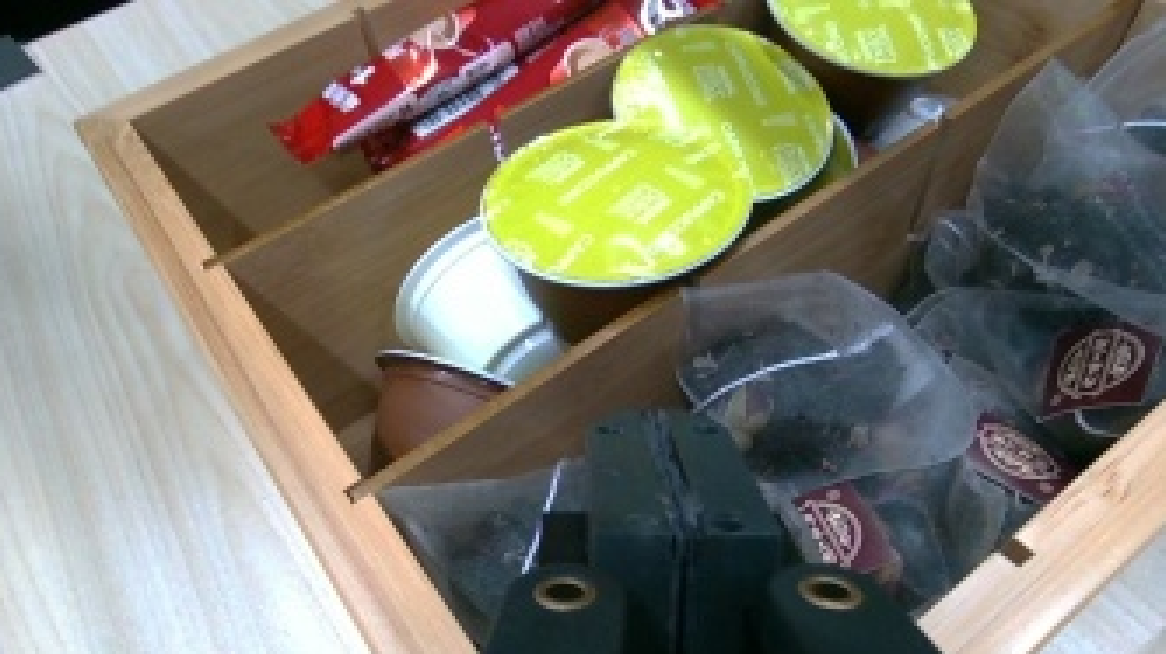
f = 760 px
**Width across the teabag seen at (810, 368), please. Reply in plain English.**
The physical width of the teabag seen at (810, 368) comes out to 4.5 centimeters.

**Find the depth of the wooden box seen at (281, 239). Reply in plain English.**
The distance between the lens and the wooden box seen at (281, 239) is 16.1 centimeters.

**Tell me the distance from the viewpoint to the teabag seen at (810, 368). Reply in plain English.**
Seen from the camera, the teabag seen at (810, 368) lies at a depth of 13.9 centimeters.

